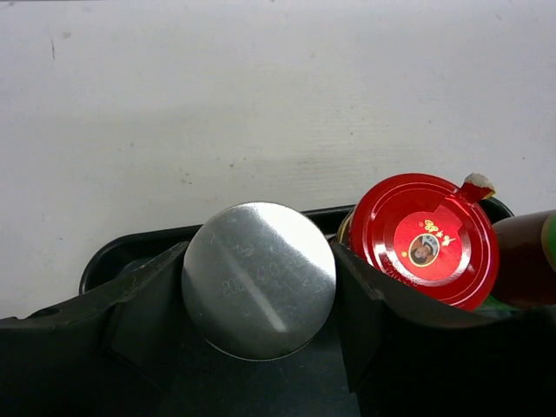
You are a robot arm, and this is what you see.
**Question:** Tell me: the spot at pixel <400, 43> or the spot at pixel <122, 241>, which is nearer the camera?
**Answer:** The spot at pixel <122, 241> is closest.

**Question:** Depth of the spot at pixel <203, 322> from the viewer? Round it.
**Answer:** About 5 inches.

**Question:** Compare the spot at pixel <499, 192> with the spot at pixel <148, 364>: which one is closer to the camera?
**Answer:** The spot at pixel <148, 364> is closest.

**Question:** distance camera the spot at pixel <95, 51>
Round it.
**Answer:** Approximately 13 inches.

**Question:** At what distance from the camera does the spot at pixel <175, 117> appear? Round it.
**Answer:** The spot at pixel <175, 117> sits about 12 inches away.

